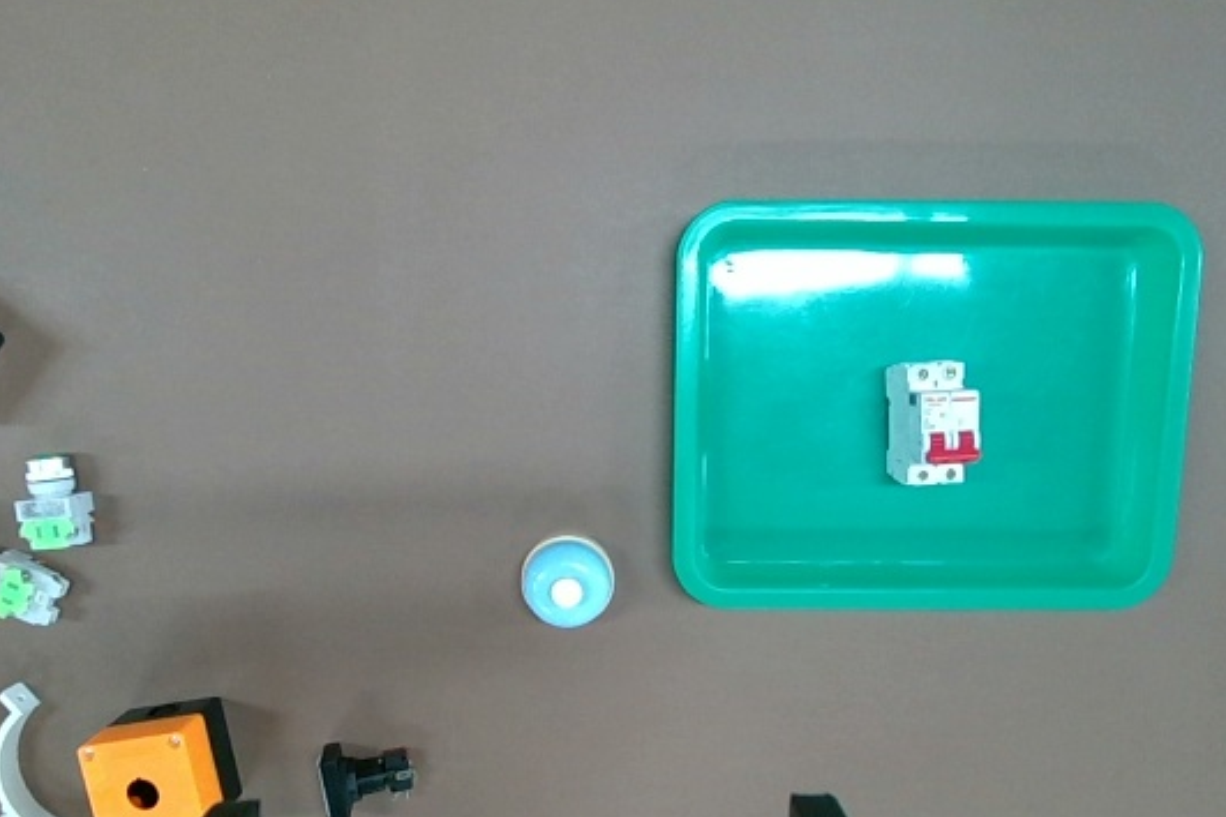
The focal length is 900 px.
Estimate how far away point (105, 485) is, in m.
0.62
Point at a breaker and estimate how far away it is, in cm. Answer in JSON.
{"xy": [931, 405], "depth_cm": 53.8}
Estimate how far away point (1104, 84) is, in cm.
56.8
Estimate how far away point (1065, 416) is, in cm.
60.1
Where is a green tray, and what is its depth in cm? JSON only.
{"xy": [1065, 301], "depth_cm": 58.9}
